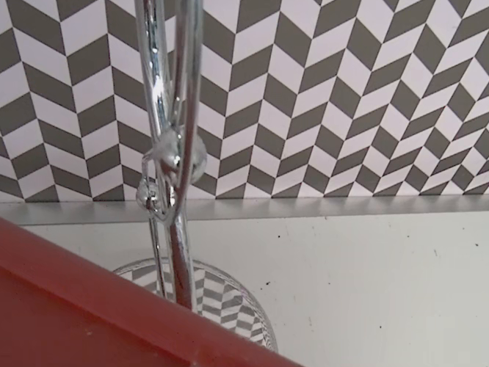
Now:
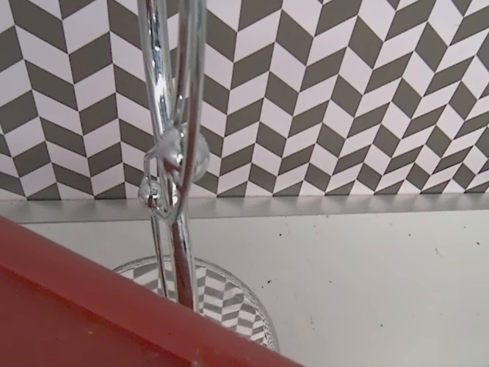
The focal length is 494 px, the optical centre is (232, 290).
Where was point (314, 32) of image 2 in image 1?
[312, 34]
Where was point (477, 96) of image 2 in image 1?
[476, 98]
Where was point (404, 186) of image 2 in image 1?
[403, 188]
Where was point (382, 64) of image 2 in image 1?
[380, 66]
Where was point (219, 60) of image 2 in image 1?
[217, 62]
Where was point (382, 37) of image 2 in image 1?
[381, 38]
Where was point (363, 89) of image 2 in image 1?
[361, 91]
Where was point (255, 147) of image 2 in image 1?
[253, 148]
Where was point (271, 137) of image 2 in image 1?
[269, 139]
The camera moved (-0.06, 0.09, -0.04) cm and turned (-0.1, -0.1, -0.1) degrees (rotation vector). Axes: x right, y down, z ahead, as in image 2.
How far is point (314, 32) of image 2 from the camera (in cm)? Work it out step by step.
Same point in image 1: (312, 34)
Lens distortion: small, but non-square pixels can throw off triangulation
Estimated depth ≈ 34.4 cm
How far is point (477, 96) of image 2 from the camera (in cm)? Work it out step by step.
Same point in image 1: (476, 98)
Lens distortion: small, but non-square pixels can throw off triangulation
Estimated depth ≈ 42.1 cm
